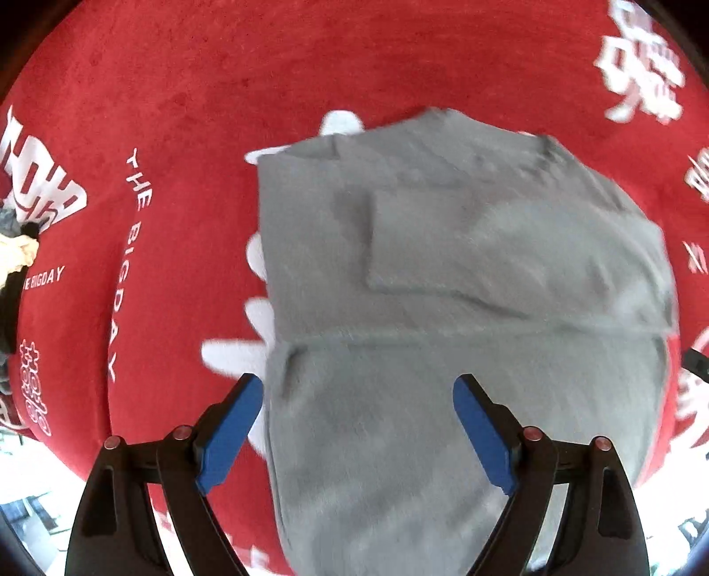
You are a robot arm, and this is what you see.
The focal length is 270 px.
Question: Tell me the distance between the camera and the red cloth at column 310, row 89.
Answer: Roughly 20.1 centimeters.

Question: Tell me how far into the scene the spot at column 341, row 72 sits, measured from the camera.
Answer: Roughly 19.8 centimeters.

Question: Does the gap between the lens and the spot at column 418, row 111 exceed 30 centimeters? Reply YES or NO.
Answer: NO.

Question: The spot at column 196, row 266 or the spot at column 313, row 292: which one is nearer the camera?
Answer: The spot at column 313, row 292.

